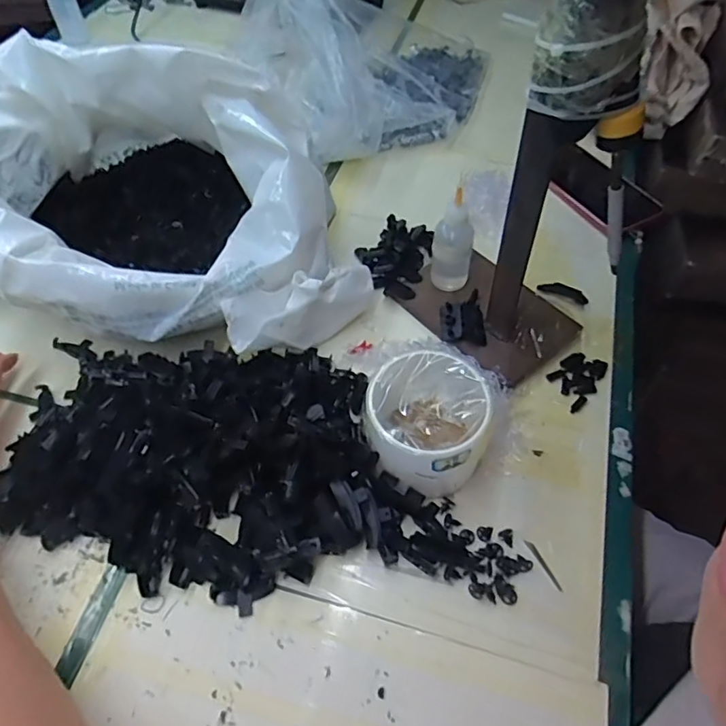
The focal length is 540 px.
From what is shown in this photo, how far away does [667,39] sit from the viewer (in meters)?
0.61

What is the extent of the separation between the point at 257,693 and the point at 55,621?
0.15m

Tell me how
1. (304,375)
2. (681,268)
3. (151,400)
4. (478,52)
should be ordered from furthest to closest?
1. (478,52)
2. (681,268)
3. (304,375)
4. (151,400)

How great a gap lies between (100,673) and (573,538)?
32.8 cm

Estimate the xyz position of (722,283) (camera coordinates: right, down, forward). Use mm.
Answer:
(411, -90, 618)

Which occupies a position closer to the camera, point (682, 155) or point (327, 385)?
point (327, 385)

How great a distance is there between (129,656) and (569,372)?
394 millimetres

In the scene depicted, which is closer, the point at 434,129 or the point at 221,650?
the point at 221,650

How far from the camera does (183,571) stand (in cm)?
37.3

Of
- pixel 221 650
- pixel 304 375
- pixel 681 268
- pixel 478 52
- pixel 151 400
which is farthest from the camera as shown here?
pixel 478 52

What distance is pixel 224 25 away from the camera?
94.7cm

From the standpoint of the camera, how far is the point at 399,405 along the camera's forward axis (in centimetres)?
37.5

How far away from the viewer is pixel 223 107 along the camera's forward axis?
45.7 centimetres

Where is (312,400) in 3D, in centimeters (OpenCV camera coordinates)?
(-4.0, 3.0, 43.1)

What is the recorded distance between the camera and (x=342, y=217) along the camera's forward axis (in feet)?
2.00

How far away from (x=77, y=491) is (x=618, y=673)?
14.93 inches

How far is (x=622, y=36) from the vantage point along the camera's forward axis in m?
0.27

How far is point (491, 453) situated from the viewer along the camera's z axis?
1.382 feet

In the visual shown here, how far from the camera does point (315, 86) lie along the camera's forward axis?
0.63 m

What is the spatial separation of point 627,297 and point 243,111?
394 mm

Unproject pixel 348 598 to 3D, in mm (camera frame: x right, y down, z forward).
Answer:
(-10, 160, 367)

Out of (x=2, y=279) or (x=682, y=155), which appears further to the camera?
(x=682, y=155)

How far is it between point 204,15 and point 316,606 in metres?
1.00
